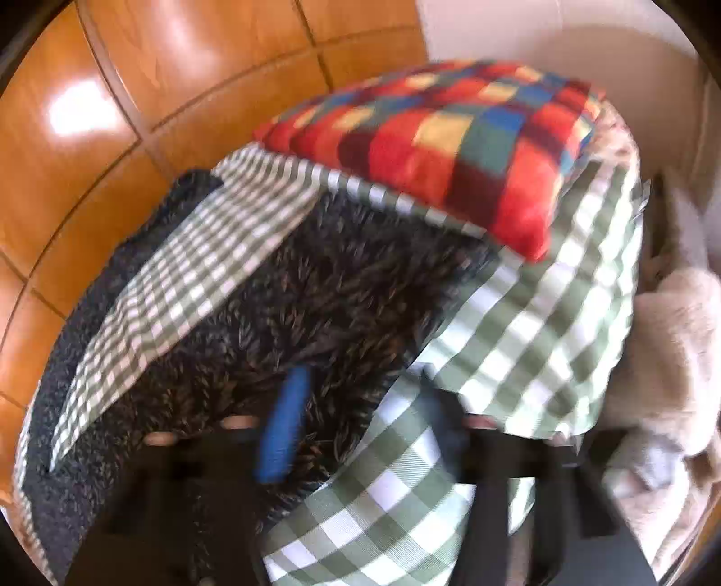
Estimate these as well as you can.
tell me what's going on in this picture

a colourful checked cushion sits on top of green-and-white checked fabric, with a dark fuzzy blanket spread beside it. there's a glossy orange-brown panelled surface behind and some beige soft stuff on the right. the dark gripper fingers show at the bottom, with a blurry blue bit on the left one.

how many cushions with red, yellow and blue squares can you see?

there's just one.

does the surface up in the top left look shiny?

yes, it's glossy

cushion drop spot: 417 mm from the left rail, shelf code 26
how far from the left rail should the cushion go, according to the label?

417 mm

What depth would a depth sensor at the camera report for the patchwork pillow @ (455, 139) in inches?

6.8 inches

